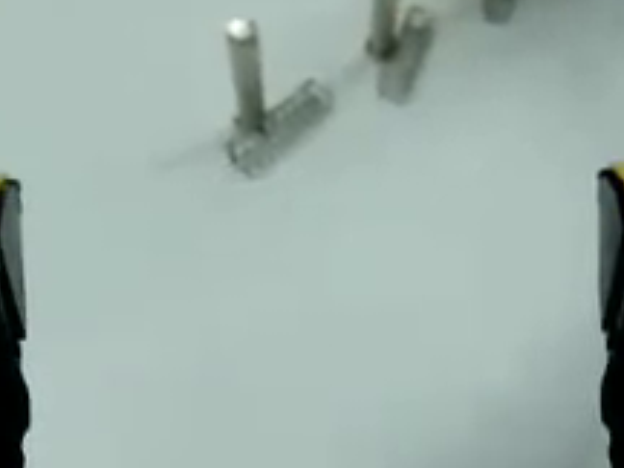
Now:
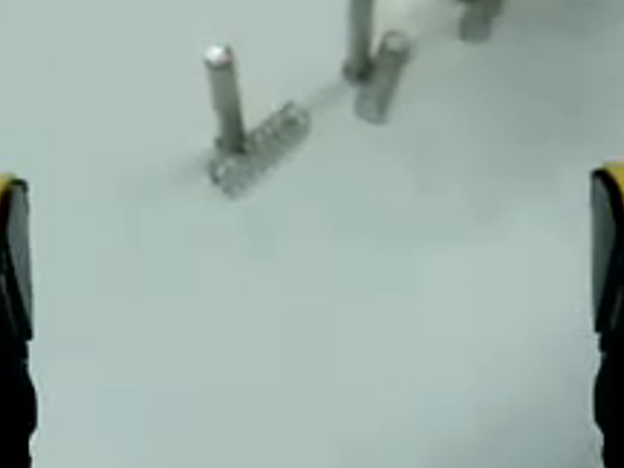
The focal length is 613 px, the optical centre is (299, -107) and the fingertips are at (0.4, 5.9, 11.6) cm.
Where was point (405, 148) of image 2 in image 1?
[426, 131]
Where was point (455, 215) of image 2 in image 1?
[470, 202]
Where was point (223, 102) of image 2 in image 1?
[244, 79]
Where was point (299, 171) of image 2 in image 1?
[319, 152]
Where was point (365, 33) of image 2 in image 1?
[389, 9]
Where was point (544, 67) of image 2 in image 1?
[565, 52]
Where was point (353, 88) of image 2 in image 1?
[376, 66]
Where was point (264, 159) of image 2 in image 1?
[284, 139]
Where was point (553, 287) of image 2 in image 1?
[559, 284]
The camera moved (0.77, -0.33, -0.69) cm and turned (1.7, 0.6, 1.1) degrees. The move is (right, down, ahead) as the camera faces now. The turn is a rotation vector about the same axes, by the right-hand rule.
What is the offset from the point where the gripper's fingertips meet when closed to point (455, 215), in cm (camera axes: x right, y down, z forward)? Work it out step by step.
In image 1: (470, 202)
Lens distortion: too large to triangulate
Depth ≈ 22.2 cm
Right of the camera ≈ 6.4 cm
Down from the camera ≈ 13.3 cm
Offset = (right, down, depth) - fingertips = (6.4, 13.3, 22.2) - (0.4, 5.9, 11.6) = (6.0, 7.4, 10.6) cm
Between the fingers? no
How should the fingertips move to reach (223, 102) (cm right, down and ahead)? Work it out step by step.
In image 1: (244, 79)
Lens distortion: small
Without the rotation = (244, 79) rotated by (-1.7, -0.6, -1.1) degrees = (241, 100)
Parallax in x = 241 - 223 = 18 px
Pixels from centre = 241 - 299 = -58 px
Depth = (focal length * move right - pixels from centre * move ahead) / parallax = (613 * 0.77 - (-58) * (-0.69)) / 18 = (472.01 - 40.02) / 18 = 431.99 / 18 = 24.0 cm
Right of the camera ≈ -3.1 cm
Down from the camera ≈ 8.6 cm
Offset = (right, down, depth) - fingertips = (-3.1, 8.6, 24.0) - (0.4, 5.9, 11.6) = (-3.5, 2.7, 12.4) cm
Between the fingers? no
